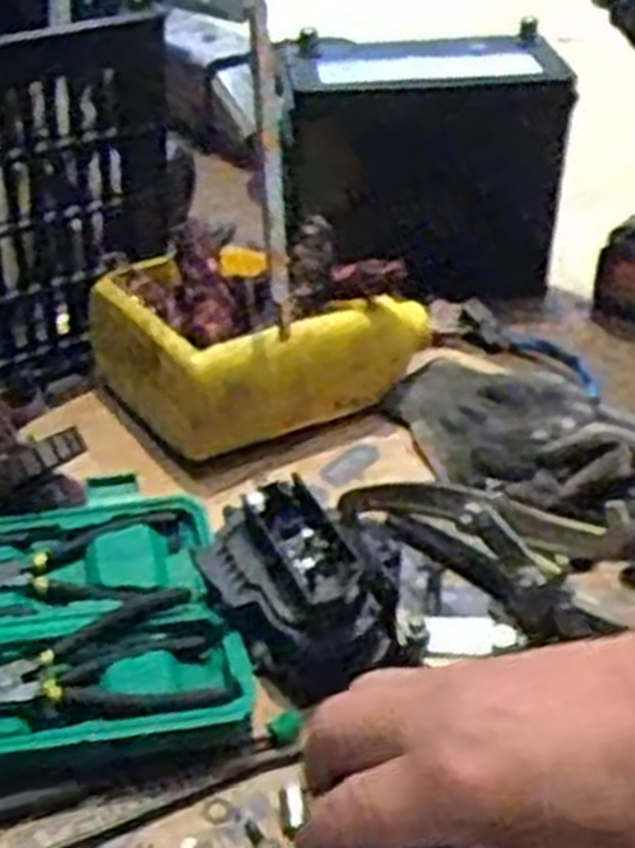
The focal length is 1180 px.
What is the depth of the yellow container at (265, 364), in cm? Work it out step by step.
Opposite edges: (90, 293), (421, 351)
Actual size ~ 26.0 cm
Size in the image = sqrt((421 - 90)**2 + (351 - 293)**2) = 336 px
Distance from the camera = focal length * actual size / size in the image = 1180 * 26.0 / 336 = 91.3 cm
